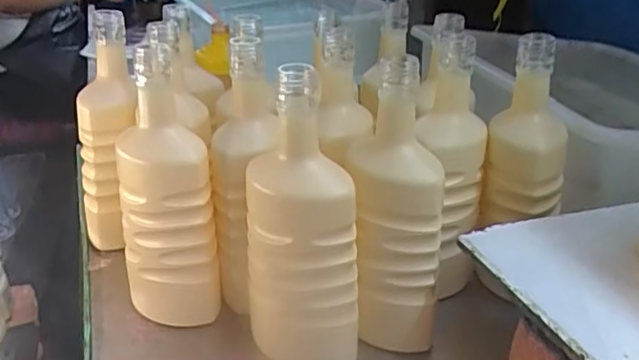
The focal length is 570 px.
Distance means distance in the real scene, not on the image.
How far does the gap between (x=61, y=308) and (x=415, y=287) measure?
1.120 meters

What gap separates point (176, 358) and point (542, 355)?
30.6 centimetres

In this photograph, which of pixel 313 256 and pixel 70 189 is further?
pixel 70 189

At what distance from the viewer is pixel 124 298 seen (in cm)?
57.6

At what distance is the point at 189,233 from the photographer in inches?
19.69

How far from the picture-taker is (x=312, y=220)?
43.1 centimetres

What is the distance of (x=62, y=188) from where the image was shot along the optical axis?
1302mm

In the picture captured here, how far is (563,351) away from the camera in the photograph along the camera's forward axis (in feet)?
1.188

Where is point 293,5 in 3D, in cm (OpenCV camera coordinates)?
(-4.9, -32.6, 106.8)

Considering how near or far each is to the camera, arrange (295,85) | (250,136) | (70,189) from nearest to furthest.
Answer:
(295,85)
(250,136)
(70,189)

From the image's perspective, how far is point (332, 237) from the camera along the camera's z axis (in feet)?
1.442

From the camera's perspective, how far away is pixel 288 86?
0.409 metres

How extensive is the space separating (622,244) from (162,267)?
38.8cm

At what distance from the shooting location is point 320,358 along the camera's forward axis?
49.4 centimetres

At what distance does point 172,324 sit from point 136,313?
39 millimetres

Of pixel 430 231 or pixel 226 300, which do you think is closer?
pixel 430 231

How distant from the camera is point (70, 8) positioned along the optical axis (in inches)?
45.30

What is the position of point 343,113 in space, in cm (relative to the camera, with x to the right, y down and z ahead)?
(2.2, -6.2, 52.8)

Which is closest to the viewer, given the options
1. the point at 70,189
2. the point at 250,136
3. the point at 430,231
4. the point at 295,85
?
the point at 295,85

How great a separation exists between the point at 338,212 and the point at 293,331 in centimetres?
11.8

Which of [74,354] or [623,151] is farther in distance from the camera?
[74,354]

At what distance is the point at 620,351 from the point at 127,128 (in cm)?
43.6

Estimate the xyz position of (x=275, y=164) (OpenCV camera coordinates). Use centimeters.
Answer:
(-3.4, -1.2, 43.5)
